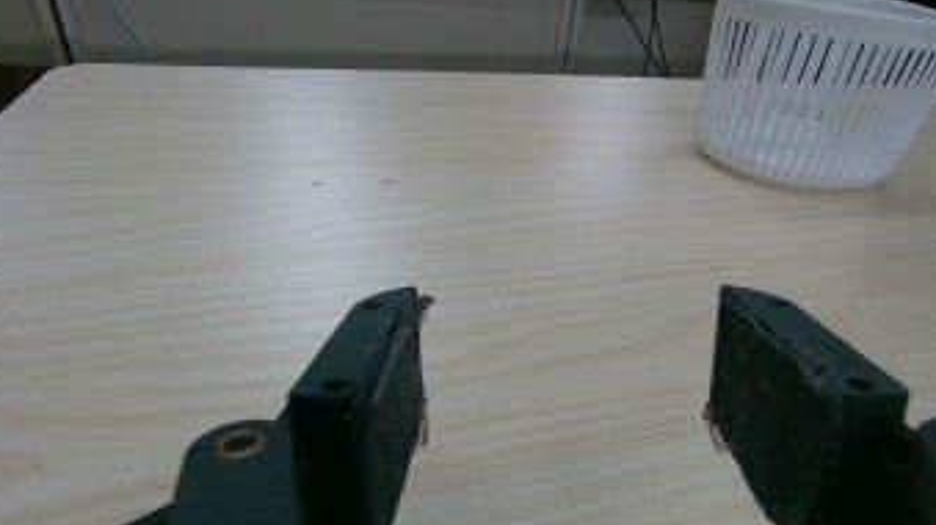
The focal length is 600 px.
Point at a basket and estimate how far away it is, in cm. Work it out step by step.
Pixel: (835, 92)
Endpoints: (714, 11), (914, 133)
Apparent size = √((914 - 714)² + (133 - 11)²) = 234 px
Physical size ≈ 13.5 cm
Depth = focal length × physical size / apparent size = 600 × 13.5 / 234 = 34.6 cm
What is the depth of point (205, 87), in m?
0.391
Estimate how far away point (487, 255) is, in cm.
25.5
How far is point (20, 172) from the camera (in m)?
0.266
